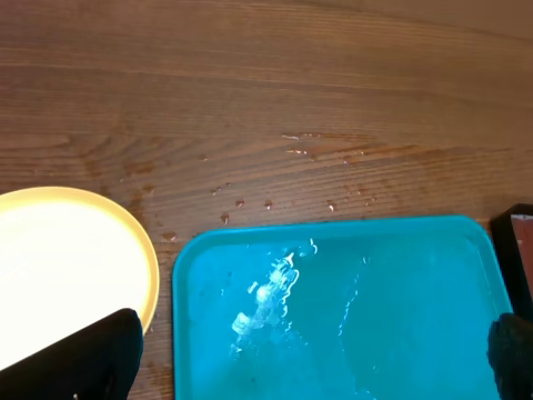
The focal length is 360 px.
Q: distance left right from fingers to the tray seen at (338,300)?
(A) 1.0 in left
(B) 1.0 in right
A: (B) 1.0 in right
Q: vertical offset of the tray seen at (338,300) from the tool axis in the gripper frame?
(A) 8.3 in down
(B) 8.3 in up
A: (A) 8.3 in down
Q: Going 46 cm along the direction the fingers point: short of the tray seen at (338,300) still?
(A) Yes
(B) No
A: (B) No
